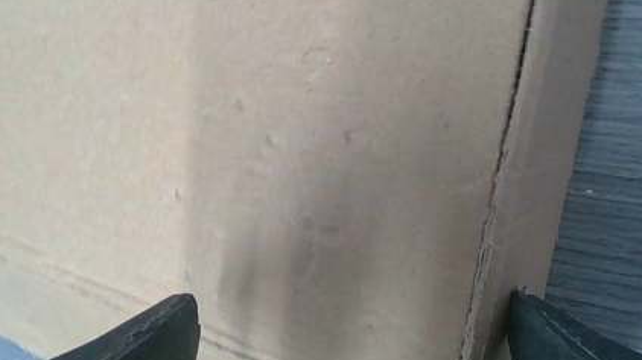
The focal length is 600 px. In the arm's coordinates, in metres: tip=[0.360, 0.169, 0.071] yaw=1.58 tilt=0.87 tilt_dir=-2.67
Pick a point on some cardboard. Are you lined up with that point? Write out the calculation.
Cardboard: pixel (253, 87)
Spot straight below the gripper: (346, 303)
Error right in the picture ~ -0.022 m
Error up in the picture ~ 0.053 m
Picture right, in the arm's axes = (cos(yaw), sin(yaw)) = (cos(1.58), sin(1.58)) = (-0.009, 1.000)
Picture up, in the arm's axes = (-sin(yaw), cos(yaw)) = (-1.000, -0.009)
Move = error right * picture right + error up * picture up = -0.022 * (-0.009, 1.000) + 0.053 * (-1.000, -0.009) = (-0.053, -0.022) m
Target = tip + move = (0.360, 0.169) + (-0.053, -0.022) = (0.307, 0.147) m
Length of the move = sqrt((-0.053)**2 + (-0.022)**2) = 0.057 m
Lined up (within 0.02 m)? 0.057 >= 0.02, so no
